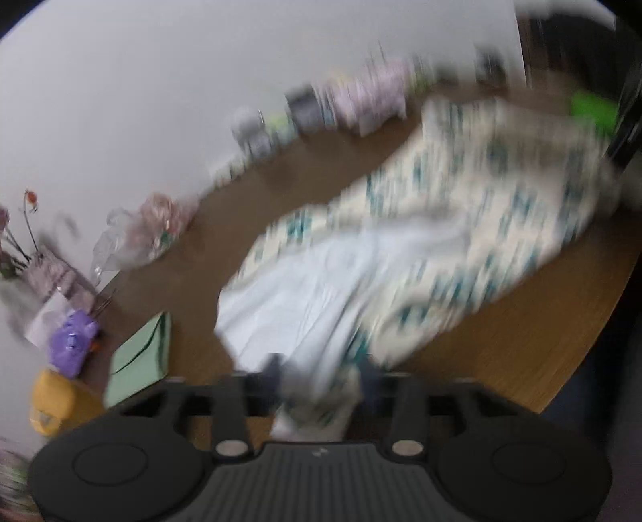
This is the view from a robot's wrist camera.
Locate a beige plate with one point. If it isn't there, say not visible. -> not visible
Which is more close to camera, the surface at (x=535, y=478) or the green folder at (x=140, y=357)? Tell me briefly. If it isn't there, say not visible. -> Should be the surface at (x=535, y=478).
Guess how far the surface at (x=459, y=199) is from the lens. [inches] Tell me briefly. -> Depth: 11.5 in.
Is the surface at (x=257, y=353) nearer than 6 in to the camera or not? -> no
